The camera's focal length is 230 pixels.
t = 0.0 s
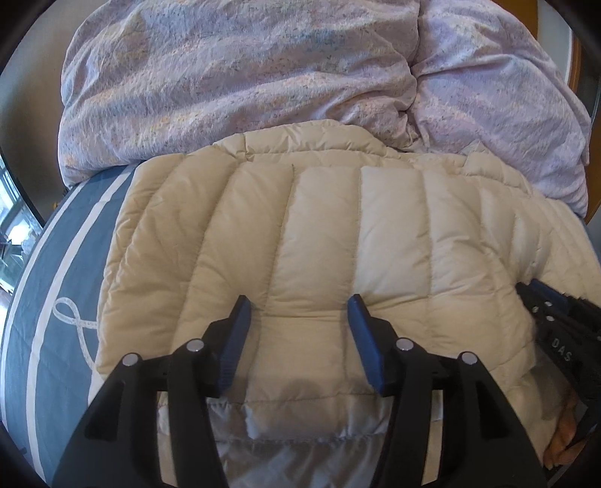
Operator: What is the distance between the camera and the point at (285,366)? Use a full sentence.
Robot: The camera sees the point at (285,366) at a depth of 9.6 centimeters.
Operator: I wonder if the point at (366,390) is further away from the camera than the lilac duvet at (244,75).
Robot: no
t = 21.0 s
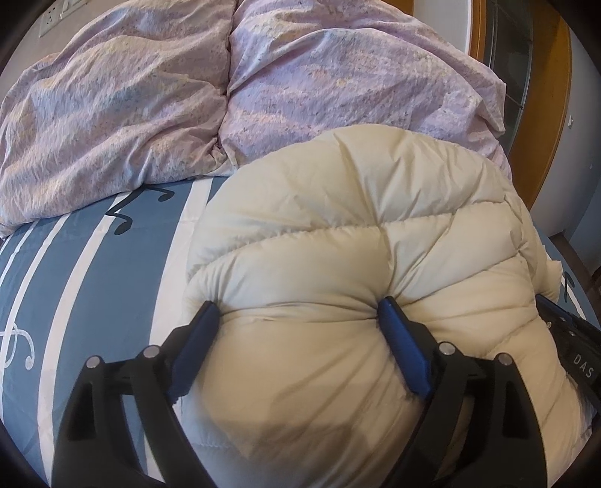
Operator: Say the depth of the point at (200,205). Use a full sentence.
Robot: The range from the camera to the point at (200,205) is 24.6 centimeters.
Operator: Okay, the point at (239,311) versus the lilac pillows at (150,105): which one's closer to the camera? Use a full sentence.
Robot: Looking at the point at (239,311) and the lilac pillows at (150,105), the camera sits closer to the point at (239,311).
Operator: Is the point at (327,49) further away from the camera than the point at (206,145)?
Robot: no
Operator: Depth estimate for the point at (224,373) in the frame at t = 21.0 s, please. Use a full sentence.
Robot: Measured from the camera, the point at (224,373) in the frame at t = 21.0 s is 8.1 centimeters away.
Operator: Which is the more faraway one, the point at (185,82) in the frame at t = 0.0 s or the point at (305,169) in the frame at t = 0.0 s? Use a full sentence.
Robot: In terms of distance to the camera, between the point at (185,82) in the frame at t = 0.0 s and the point at (305,169) in the frame at t = 0.0 s the larger belongs to the point at (185,82) in the frame at t = 0.0 s.
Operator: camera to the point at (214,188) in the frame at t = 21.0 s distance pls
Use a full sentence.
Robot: Relative to the camera, the point at (214,188) in the frame at t = 21.0 s sits at a depth of 27.4 centimeters.
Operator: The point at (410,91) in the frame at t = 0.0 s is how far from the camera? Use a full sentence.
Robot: The range from the camera to the point at (410,91) in the frame at t = 0.0 s is 24.0 centimeters.
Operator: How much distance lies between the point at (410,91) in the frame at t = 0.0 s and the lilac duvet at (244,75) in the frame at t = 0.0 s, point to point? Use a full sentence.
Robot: The 3D distance between the point at (410,91) in the frame at t = 0.0 s and the lilac duvet at (244,75) in the frame at t = 0.0 s comes to 22.0 centimeters.
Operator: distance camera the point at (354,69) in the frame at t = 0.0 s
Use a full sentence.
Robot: The z-distance from the camera to the point at (354,69) in the frame at t = 0.0 s is 21.7 centimeters.
